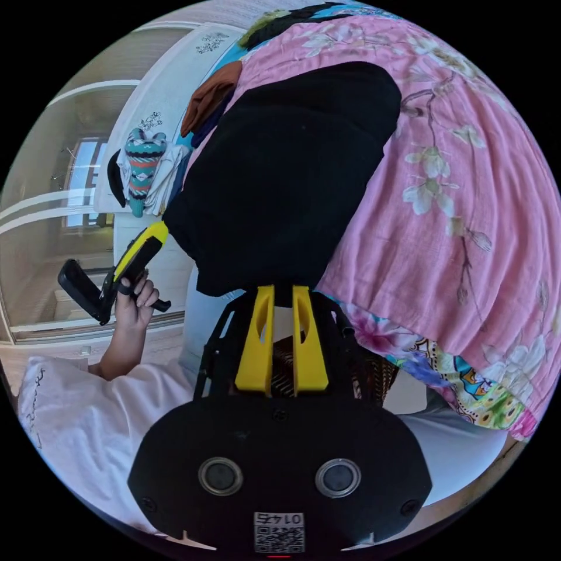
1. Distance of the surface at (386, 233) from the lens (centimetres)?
I'd estimate 14.2 cm.
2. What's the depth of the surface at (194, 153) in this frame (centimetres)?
The surface at (194, 153) sits about 52.0 cm away.
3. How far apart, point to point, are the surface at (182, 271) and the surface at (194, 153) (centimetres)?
The distance is about 141.0 cm.
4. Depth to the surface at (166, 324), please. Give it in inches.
67.6 in from the camera.
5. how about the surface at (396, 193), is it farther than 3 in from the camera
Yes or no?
Yes
